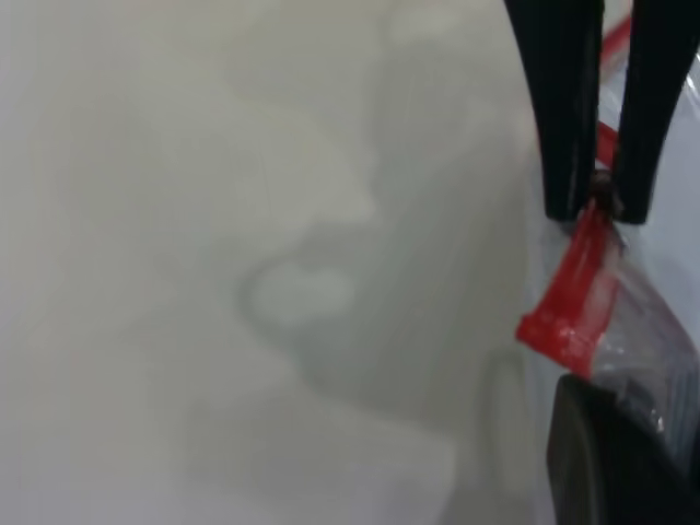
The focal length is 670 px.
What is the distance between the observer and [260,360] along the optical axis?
285 millimetres

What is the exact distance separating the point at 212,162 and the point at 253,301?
86 millimetres

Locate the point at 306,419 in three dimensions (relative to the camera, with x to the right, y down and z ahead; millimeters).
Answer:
(-20, 60, 269)

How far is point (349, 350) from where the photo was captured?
284mm

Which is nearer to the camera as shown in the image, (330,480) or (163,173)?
(330,480)

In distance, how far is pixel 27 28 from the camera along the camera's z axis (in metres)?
0.399

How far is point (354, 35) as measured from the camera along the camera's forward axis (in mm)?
373

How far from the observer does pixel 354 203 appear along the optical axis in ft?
1.065

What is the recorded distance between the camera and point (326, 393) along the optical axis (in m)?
0.274

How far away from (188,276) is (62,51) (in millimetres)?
176

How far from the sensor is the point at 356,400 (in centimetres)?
27.1

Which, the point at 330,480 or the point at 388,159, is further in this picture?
the point at 388,159

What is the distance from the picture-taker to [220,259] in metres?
0.314

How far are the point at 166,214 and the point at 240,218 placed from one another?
0.121 feet

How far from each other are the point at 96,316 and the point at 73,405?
0.137ft

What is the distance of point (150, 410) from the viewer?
275mm

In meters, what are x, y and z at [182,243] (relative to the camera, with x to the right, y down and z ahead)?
(-0.084, -0.013, 0.321)

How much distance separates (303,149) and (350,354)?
0.117m

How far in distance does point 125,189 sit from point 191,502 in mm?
164

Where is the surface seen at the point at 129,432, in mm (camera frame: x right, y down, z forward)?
(-91, 65, 271)
